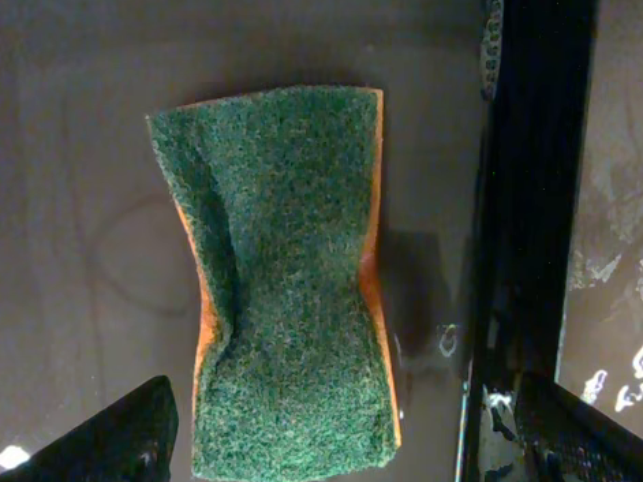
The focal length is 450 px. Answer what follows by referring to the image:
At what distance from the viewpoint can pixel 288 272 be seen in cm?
10.4

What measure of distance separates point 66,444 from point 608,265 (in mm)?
142

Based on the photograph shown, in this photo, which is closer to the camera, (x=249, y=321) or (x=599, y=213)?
(x=249, y=321)

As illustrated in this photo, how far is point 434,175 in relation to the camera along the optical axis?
0.125m

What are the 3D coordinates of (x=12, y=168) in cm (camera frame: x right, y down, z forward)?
(-8.5, -2.0, 12.7)

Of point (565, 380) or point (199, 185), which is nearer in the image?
point (199, 185)

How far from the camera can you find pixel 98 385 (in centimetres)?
13.6

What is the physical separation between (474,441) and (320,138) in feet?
0.330

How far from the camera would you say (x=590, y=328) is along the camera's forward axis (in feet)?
0.435

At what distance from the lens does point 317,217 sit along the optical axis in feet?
0.336

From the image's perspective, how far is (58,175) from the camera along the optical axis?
0.417 feet

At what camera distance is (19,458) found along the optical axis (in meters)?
0.140

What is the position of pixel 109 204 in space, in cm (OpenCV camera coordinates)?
(-5.9, -1.0, 12.8)

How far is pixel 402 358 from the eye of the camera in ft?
0.437

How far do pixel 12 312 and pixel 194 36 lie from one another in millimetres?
94

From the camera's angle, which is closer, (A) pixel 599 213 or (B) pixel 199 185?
(B) pixel 199 185

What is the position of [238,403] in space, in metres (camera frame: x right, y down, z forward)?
(-0.020, 0.040, 0.110)

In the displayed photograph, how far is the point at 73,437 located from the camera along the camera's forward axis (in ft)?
0.229

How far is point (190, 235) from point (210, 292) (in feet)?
0.047

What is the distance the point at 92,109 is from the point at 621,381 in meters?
0.178
